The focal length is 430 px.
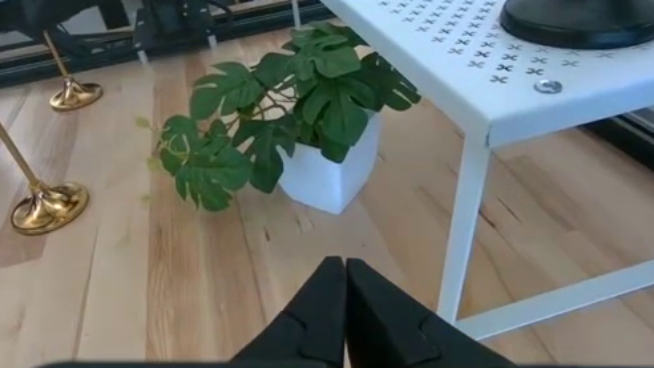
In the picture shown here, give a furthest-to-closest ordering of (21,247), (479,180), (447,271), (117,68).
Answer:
(117,68), (21,247), (447,271), (479,180)

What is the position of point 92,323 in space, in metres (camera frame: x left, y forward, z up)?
(0.159, 0.281, -0.095)

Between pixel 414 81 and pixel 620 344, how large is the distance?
190 millimetres

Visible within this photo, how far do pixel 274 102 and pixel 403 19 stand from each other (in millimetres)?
108

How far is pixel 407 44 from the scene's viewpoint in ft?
0.69

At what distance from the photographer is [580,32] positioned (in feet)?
0.61

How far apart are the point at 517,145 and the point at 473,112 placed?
267 millimetres

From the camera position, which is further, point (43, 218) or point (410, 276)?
point (43, 218)

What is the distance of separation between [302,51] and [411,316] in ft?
0.78

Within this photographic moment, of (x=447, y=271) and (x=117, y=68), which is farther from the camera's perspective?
(x=117, y=68)

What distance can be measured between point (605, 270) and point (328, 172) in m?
0.19

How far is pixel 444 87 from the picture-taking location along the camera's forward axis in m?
0.18

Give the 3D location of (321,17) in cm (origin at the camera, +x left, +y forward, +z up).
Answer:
(1.1, 70.0, 26.4)

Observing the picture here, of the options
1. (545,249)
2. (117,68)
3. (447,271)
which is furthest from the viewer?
(117,68)

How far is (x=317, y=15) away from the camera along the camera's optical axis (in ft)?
2.29

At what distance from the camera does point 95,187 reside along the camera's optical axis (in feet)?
1.33

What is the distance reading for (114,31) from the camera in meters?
0.71

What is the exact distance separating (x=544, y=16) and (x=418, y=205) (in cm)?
17.8

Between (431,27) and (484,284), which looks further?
(484,284)

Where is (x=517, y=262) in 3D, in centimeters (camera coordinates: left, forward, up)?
(-12.9, 29.7, -5.3)

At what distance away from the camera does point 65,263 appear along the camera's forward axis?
1.075 ft

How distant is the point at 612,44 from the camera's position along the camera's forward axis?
186 mm

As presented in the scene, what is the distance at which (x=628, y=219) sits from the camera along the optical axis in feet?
1.05
